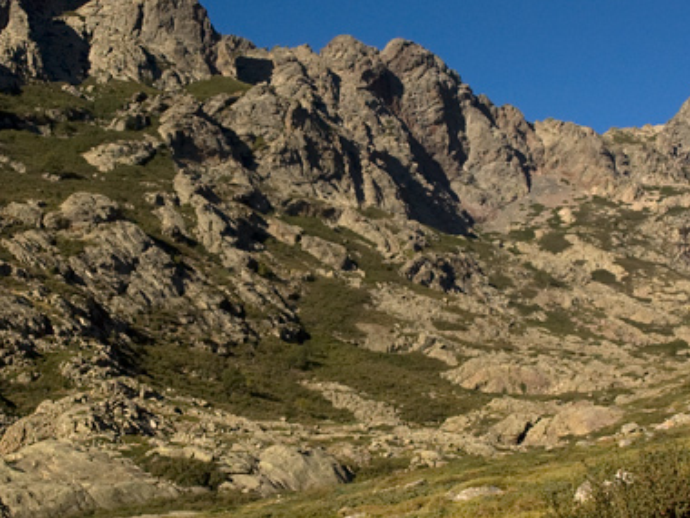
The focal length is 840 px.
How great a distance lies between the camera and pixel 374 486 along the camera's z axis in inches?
1538

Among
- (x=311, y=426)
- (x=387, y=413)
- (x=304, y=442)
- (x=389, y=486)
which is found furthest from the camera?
(x=387, y=413)

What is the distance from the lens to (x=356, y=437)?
6112 cm

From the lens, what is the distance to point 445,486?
33.8m

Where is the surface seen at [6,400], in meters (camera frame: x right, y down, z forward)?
(-24.04, 10.08, 56.53)

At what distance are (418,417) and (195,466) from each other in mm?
38584

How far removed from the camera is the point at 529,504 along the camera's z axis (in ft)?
70.6

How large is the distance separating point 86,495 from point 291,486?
10649mm

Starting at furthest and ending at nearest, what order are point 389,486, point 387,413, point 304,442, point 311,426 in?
point 387,413 → point 311,426 → point 304,442 → point 389,486

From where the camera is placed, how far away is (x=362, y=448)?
181 feet

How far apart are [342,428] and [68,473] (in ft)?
101

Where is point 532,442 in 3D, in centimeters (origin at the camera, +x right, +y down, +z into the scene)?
(1189, 1192, 5483)

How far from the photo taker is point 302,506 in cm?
3379

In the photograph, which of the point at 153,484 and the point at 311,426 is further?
the point at 311,426

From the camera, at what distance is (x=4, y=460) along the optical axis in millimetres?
40715

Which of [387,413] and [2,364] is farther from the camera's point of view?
[387,413]

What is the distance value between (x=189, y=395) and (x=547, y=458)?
38.7 metres

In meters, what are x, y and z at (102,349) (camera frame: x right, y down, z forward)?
(-21.31, 8.02, 71.04)

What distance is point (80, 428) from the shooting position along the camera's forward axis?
50412 millimetres

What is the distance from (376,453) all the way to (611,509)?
4255cm

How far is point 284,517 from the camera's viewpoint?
29837mm

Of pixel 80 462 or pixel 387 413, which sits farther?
pixel 387 413

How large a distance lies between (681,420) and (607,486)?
37159 mm
